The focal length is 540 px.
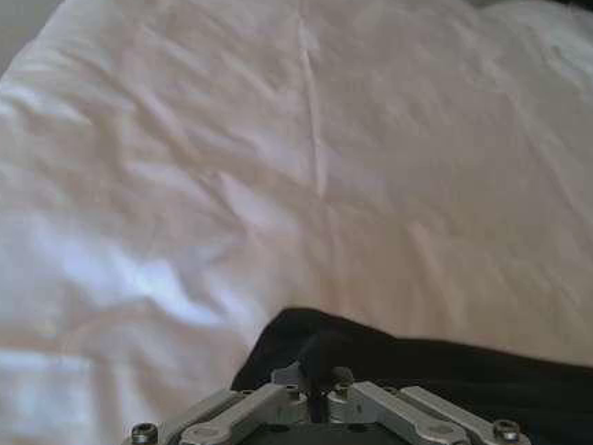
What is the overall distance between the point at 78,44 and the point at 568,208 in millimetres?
623

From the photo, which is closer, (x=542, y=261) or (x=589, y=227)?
(x=542, y=261)

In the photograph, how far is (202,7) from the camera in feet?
2.551

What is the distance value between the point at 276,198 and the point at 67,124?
18.4 cm

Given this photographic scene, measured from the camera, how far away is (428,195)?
23.22 inches

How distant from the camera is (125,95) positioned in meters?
0.520

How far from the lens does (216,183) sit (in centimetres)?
45.6

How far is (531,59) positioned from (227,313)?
3.444 feet

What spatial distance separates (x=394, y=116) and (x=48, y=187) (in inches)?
18.04

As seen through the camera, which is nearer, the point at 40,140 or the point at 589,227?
the point at 40,140

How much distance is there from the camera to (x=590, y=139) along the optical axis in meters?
0.942

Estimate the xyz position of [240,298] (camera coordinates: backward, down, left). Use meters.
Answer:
(-0.375, 0.053, 0.039)

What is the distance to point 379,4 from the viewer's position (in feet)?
3.558

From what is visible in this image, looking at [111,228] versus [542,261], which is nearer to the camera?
[111,228]

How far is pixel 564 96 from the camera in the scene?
3.481ft

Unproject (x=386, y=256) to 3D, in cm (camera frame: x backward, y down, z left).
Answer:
(-46.1, 2.9, -7.6)

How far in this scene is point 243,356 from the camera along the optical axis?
34.5 centimetres

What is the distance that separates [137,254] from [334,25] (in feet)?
2.089

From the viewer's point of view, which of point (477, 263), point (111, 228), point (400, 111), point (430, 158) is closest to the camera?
point (111, 228)

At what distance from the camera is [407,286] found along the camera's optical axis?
441 millimetres

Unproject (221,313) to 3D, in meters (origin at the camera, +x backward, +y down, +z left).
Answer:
(-0.362, 0.062, 0.050)

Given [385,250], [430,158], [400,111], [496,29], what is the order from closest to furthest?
[385,250]
[430,158]
[400,111]
[496,29]

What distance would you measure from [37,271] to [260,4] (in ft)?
2.075
